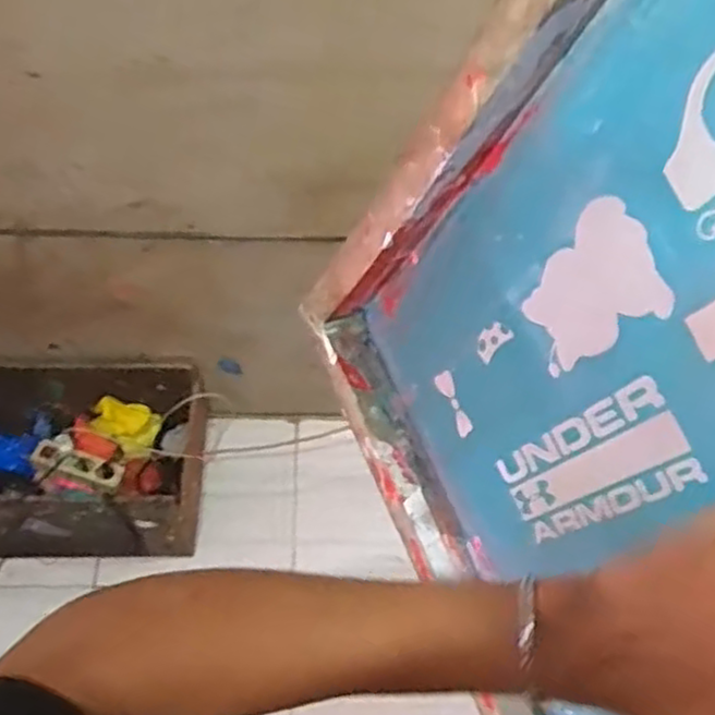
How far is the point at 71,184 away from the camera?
1171 mm

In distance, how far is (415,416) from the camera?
631 mm

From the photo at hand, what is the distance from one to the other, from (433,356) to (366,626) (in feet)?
0.924

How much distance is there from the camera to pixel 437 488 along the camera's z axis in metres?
0.619

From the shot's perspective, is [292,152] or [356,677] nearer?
[356,677]

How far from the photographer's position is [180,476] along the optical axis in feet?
4.723

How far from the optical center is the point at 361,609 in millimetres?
353

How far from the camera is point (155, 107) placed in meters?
1.128

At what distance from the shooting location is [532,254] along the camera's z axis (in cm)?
49.1

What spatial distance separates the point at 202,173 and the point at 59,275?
0.297 meters

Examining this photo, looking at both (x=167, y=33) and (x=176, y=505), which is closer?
(x=167, y=33)

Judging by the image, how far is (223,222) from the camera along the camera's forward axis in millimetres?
1261

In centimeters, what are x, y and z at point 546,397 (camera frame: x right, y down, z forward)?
(12.0, 2.7, 50.5)

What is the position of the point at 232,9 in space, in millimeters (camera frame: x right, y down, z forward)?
(-161, -440, 1034)

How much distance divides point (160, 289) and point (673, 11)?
3.536ft

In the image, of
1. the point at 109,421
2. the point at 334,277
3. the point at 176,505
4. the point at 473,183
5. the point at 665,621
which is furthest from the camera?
the point at 109,421

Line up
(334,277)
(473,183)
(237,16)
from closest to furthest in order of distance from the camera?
(473,183)
(334,277)
(237,16)

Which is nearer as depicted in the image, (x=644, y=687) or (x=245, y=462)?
(x=644, y=687)

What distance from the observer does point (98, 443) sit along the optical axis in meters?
1.441

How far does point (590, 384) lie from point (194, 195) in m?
0.894

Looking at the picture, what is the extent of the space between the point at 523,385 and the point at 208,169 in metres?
0.816

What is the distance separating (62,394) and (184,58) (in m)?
0.706

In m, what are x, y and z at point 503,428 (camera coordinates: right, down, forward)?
(0.101, 0.051, 0.548)
